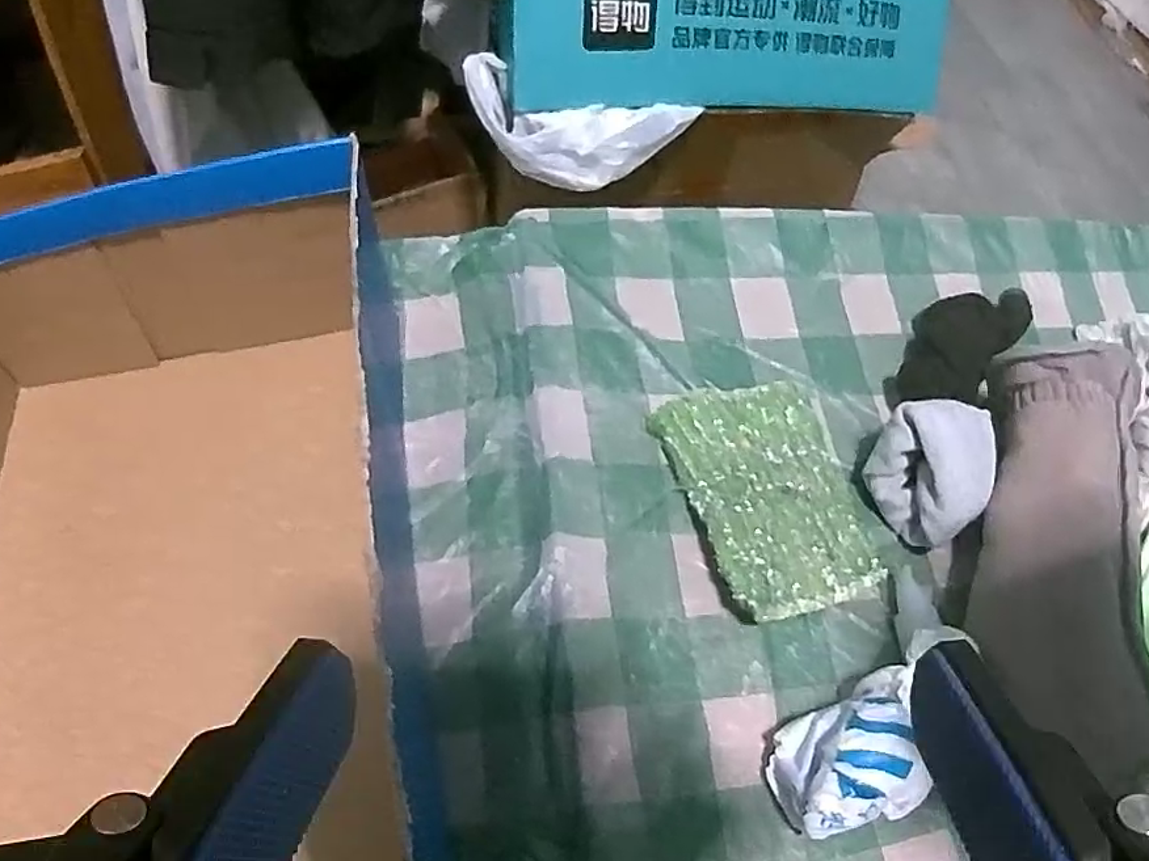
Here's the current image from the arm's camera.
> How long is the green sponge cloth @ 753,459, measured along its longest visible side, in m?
0.105 m.
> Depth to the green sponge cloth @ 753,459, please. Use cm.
33.7 cm.
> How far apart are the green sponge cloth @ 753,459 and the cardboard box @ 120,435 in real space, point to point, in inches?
11.7 in.
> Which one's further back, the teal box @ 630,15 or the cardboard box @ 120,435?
The teal box.
